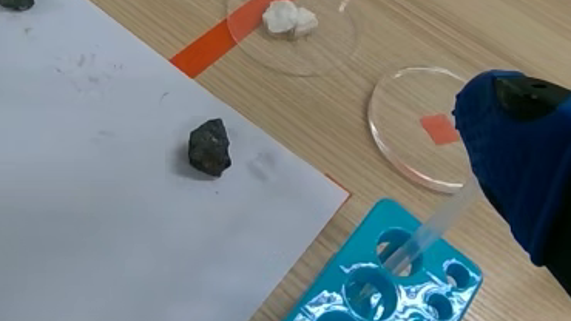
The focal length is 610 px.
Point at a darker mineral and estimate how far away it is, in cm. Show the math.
Location: (209, 156)
Endpoints: (209, 121), (209, 175)
Size in the image = 175 − 121 = 54 px
True size ≈ 2.9 cm
Depth = focal length × true size ÷ size in the image = 610 × 2.9 ÷ 54 = 32.8 cm
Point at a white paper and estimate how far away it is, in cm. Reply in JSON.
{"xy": [54, 310], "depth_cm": 26.8}
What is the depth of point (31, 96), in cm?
33.5
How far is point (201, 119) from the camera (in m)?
0.348
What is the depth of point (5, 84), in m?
0.337
